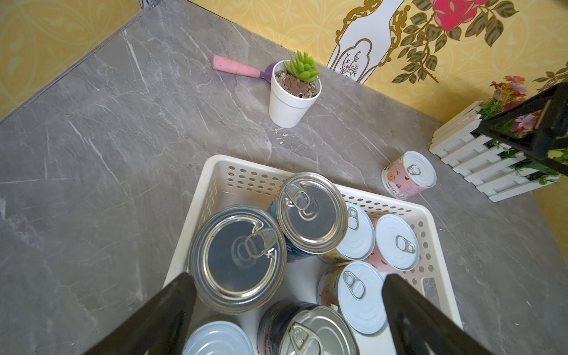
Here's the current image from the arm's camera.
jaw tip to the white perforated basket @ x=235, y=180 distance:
20.1 cm
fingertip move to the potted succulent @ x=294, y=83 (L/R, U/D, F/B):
Right by 1.7 cm, up by 6.1 cm, forward by 31.6 cm
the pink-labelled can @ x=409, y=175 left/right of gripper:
Right
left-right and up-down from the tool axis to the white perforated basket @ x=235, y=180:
Left by 7.0 cm, down by 4.8 cm
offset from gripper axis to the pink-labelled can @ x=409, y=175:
Right by 23.0 cm, down by 8.3 cm
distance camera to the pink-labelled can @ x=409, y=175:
36.7 cm
